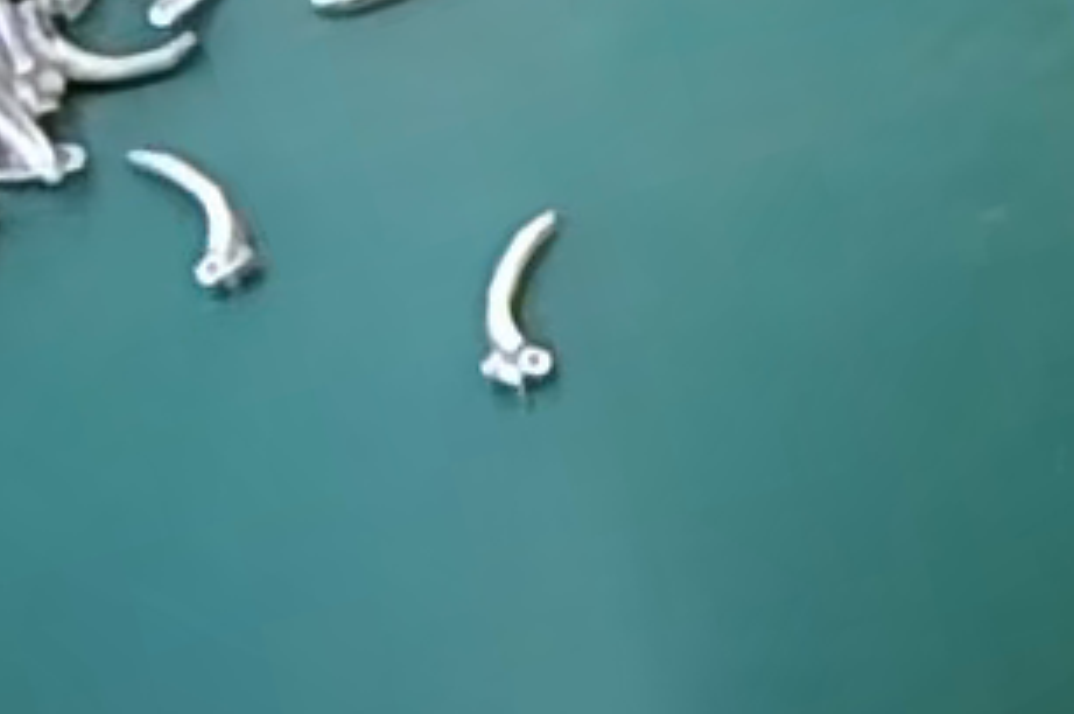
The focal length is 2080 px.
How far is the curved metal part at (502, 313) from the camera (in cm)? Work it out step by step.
Opposite edges: (527, 220), (524, 392)
True span ≈ 1.9 cm
Span in the image = √((527 - 524)² + (392 - 220)²) = 172 px
Depth = focal length × true span / span in the image = 2080 × 1.9 / 172 = 23.0 cm
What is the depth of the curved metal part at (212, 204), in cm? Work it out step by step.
Opposite edges: (157, 149), (238, 289)
True span ≈ 1.8 cm
Span in the image = √((238 - 157)² + (289 - 149)²) = 162 px
Depth = focal length × true span / span in the image = 2080 × 1.8 / 162 = 23.1 cm
